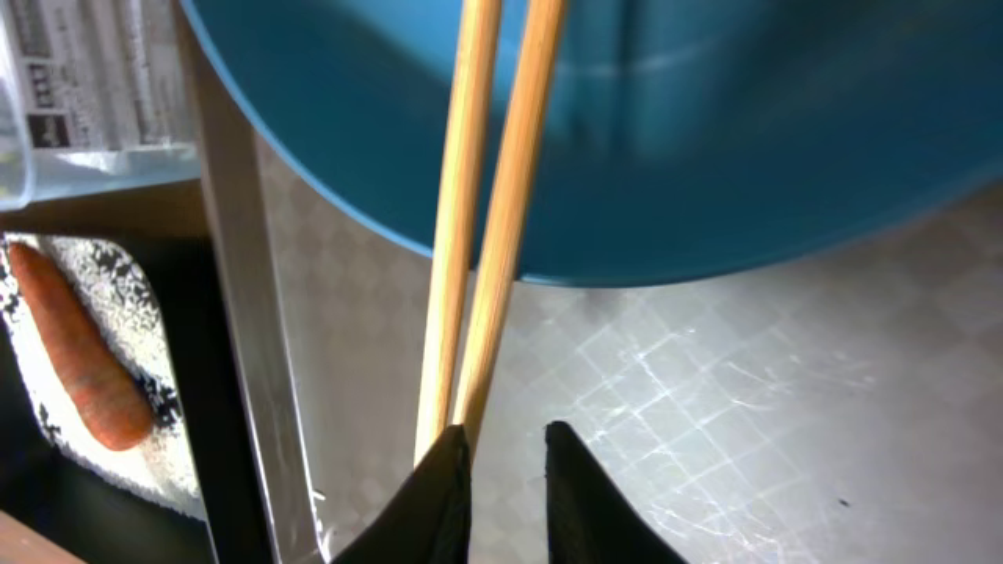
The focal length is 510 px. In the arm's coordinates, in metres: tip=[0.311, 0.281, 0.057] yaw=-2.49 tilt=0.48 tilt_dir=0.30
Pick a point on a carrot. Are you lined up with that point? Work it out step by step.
Carrot: at (113, 408)
Spot straight below the gripper: (595, 344)
Offset right in the picture ≈ -0.247 m
Offset up in the picture ≈ -0.076 m
Picture right, in the arm's axes = (cos(yaw), sin(yaw)) = (cos(-2.49), sin(-2.49)) = (-0.795, -0.606)
Picture up, in the arm's axes = (-sin(yaw), cos(yaw)) = (0.606, -0.795)
Move = offset right × picture right + offset up × picture up = -0.247 × (-0.795, -0.606) + (-0.076) × (0.606, -0.795) = (0.150, 0.210) m
Target = tip + move = (0.311, 0.281) + (0.150, 0.210) = (0.461, 0.491) m
Length of the move = √(0.150² + 0.210²) = 0.258 m
Lined up (within 0.02 m)? 0.258 ≥ 0.02, so no
